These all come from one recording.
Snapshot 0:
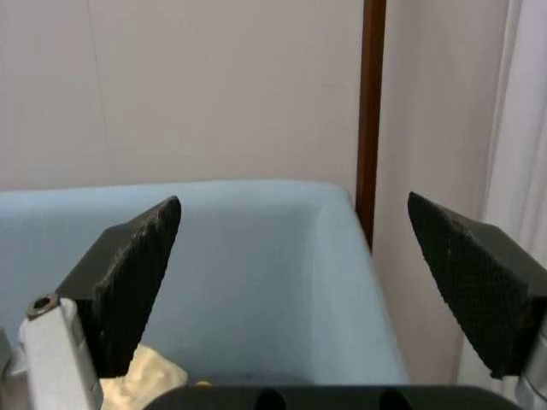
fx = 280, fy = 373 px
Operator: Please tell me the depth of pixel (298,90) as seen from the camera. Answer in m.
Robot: 0.416 m.
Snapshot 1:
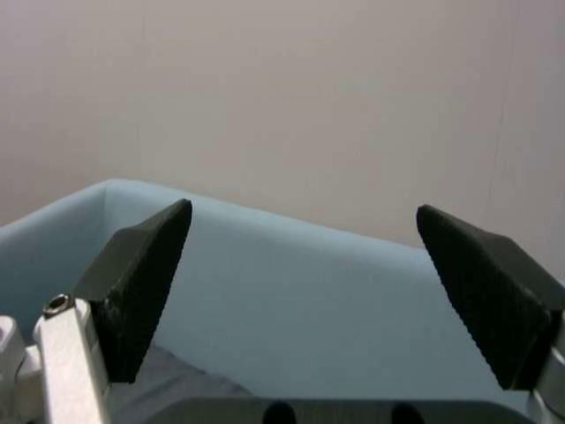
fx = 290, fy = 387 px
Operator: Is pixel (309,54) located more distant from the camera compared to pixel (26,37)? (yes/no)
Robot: No.
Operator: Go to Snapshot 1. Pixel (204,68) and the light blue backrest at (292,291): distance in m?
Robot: 0.628 m.
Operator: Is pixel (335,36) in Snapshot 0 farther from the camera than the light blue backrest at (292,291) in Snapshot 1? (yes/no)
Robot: No.
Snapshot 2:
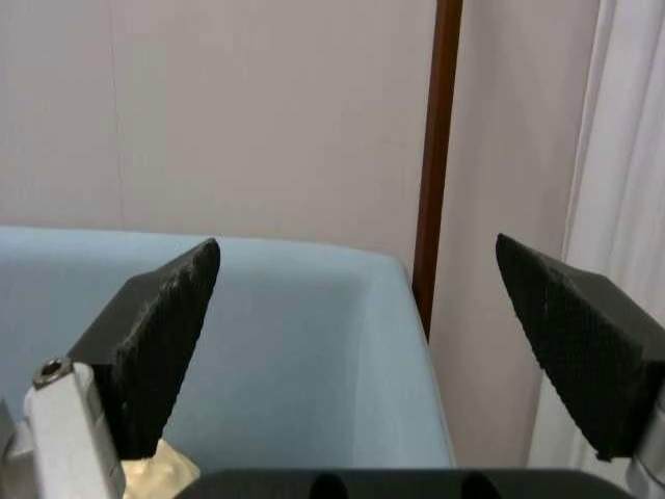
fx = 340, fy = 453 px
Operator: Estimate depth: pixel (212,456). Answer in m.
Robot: 0.358 m.
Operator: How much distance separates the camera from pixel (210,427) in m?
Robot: 0.355 m.
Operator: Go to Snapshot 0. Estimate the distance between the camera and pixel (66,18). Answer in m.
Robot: 0.414 m.
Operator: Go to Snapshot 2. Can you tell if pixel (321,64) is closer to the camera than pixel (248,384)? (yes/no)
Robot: No.
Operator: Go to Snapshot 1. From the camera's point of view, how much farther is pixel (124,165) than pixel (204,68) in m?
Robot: 0.164 m.
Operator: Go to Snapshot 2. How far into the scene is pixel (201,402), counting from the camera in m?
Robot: 0.353 m.
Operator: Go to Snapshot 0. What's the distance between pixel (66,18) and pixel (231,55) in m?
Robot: 0.251 m.
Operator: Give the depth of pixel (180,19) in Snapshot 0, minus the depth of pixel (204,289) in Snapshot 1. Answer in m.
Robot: -0.440 m.
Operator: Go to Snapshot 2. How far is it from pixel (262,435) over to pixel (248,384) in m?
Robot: 0.046 m.
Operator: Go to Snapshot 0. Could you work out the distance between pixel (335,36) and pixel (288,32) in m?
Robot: 0.069 m.
